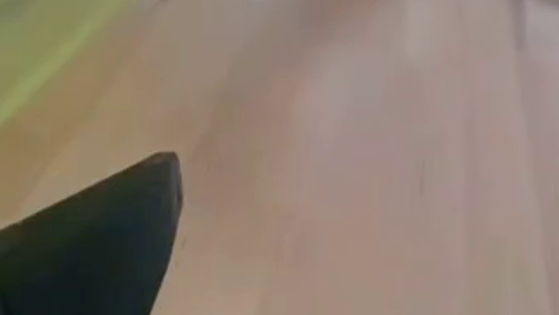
more remote of pixel (488, 276) and pixel (502, 115): pixel (502, 115)
distance from camera to pixel (227, 302) (inches): 8.4
pixel (49, 78)-pixel (456, 217) closer to camera: pixel (49, 78)
